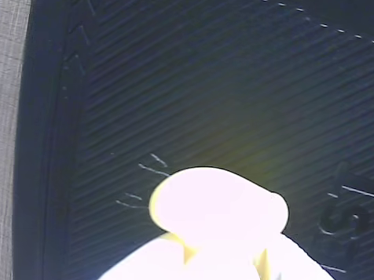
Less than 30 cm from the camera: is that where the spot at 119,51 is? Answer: Yes.
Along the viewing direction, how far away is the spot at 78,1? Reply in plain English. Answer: The camera sees the spot at 78,1 at a depth of 11 cm.
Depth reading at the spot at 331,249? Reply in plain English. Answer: The spot at 331,249 has a depth from the camera of 12 cm.
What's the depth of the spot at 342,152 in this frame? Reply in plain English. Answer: The spot at 342,152 appears at a camera distance of 11 cm.
